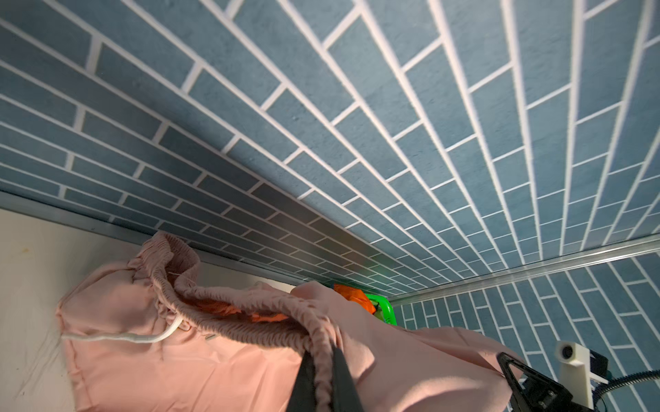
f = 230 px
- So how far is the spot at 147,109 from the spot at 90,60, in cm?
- 4.7 centimetres
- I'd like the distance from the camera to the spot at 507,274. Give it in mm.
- 758 millimetres
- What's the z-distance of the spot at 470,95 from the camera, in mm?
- 224 millimetres
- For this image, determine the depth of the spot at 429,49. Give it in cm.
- 18.5 centimetres
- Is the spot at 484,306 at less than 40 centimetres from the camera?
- No
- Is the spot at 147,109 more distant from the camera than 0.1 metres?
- Yes
